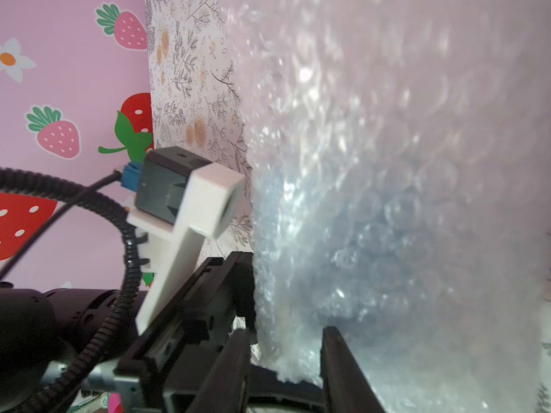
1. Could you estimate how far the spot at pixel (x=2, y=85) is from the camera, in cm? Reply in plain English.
The spot at pixel (x=2, y=85) lies at roughly 45.5 centimetres from the camera.
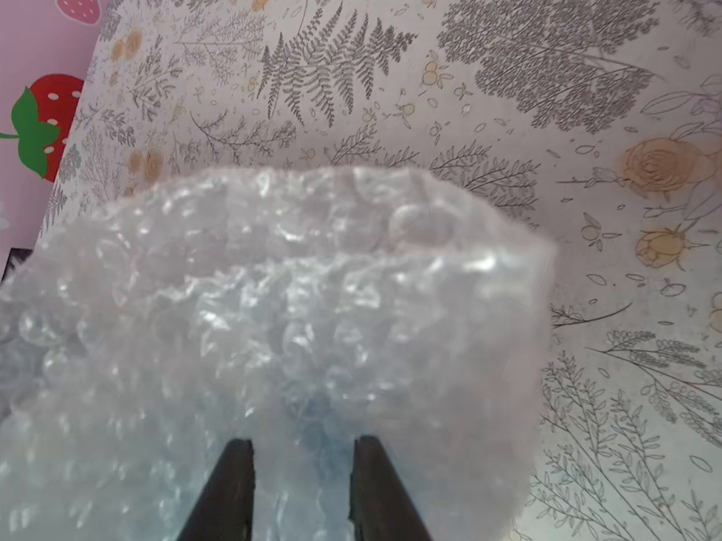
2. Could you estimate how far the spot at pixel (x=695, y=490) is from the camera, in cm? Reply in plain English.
The spot at pixel (x=695, y=490) lies at roughly 23.2 centimetres from the camera.
